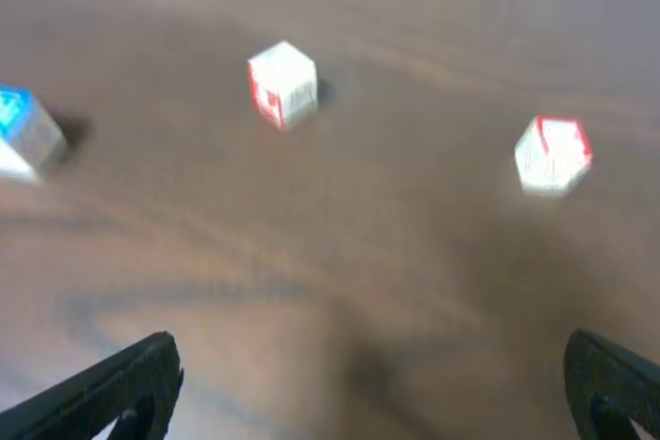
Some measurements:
To bring the block at (20, 135) into the middle of the view after focusing on the cube at (284, 75), should I tell the operator to pan left or right?
A. right
B. left
B
Turning the picture a quarter turn clockwise, is the block at (20, 135) then above or below the cube at (284, 75)?
A. below
B. above
B
